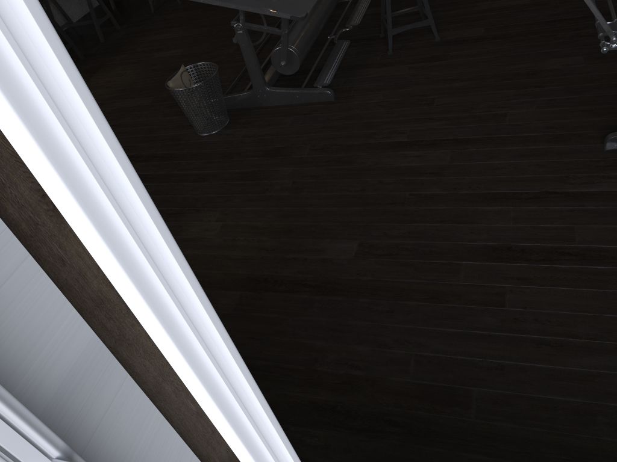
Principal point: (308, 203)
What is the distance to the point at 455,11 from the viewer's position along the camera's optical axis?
401 cm

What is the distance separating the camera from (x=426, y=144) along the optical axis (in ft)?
9.23

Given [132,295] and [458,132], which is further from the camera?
[458,132]

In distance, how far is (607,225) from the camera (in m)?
2.10

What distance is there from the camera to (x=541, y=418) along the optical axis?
5.27ft

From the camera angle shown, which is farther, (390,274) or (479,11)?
(479,11)

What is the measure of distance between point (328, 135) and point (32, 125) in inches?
117

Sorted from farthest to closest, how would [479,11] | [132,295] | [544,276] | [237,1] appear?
[479,11]
[237,1]
[544,276]
[132,295]

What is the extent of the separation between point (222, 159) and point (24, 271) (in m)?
2.65

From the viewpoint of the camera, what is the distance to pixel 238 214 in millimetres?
2765

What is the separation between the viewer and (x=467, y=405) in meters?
1.69

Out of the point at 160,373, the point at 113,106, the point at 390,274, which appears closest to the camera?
the point at 160,373

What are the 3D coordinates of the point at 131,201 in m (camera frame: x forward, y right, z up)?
(0.21, -0.07, 0.00)

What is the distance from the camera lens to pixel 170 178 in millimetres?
3208

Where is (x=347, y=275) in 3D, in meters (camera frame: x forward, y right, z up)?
(2.24, 0.17, -0.30)

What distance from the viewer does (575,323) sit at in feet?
5.95

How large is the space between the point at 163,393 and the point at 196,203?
210cm

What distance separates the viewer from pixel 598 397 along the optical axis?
1612 millimetres

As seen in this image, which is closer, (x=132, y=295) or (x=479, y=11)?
(x=132, y=295)

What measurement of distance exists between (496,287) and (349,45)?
2555mm

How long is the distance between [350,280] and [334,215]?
437 mm

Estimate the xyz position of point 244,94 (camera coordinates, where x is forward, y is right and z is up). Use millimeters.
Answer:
(3596, -432, 732)

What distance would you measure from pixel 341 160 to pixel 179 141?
1232 mm
